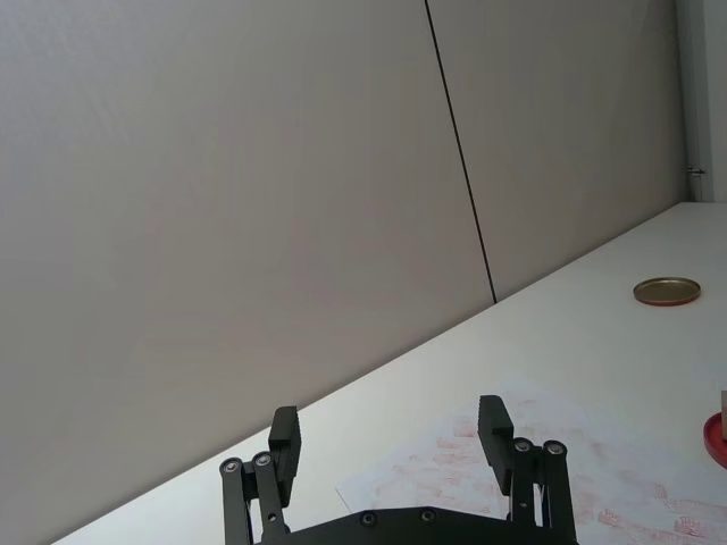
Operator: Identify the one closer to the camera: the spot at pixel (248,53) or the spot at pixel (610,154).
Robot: spot at pixel (248,53)
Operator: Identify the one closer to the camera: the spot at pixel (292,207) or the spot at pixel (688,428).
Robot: spot at pixel (688,428)
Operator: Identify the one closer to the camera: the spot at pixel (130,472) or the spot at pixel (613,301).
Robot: spot at pixel (130,472)
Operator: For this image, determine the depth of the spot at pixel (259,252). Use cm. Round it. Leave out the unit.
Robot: 47
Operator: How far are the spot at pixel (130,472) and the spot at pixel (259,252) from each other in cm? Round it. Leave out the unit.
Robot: 25
